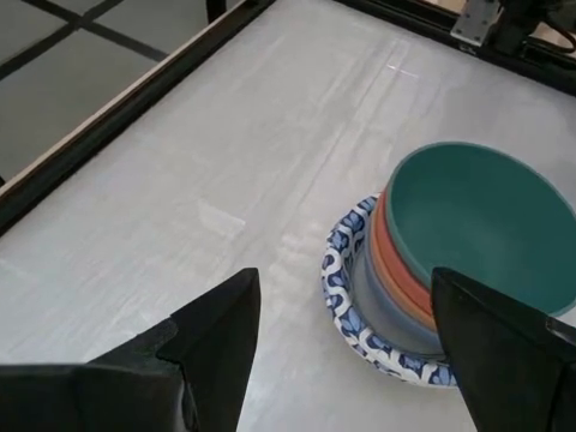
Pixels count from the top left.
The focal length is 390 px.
- point-to-point distance the point at column 24, row 301–the point at column 490, row 105 (m): 0.634
- viewer distance to the point at column 375, row 391 (m): 0.329
- farthest of the point at column 25, row 341 and the point at column 490, row 105: point at column 490, row 105
- distant one of the point at column 132, row 171, the point at column 106, row 346: point at column 132, row 171
- range the point at column 25, row 341 to the point at column 49, row 316 (m): 0.025
- the point at column 24, row 301 distance from lens (m): 0.348
- camera-to-point at column 49, row 316 distance (m): 0.343
